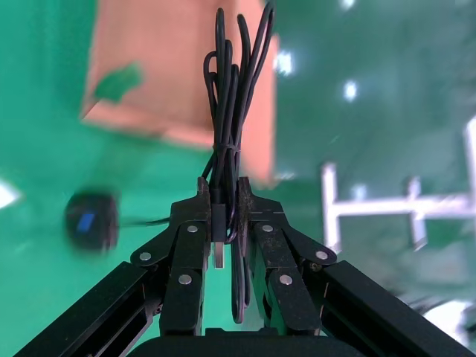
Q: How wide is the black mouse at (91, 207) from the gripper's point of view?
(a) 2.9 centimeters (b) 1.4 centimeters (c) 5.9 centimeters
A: c
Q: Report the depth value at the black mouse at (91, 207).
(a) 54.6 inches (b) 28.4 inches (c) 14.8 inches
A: c
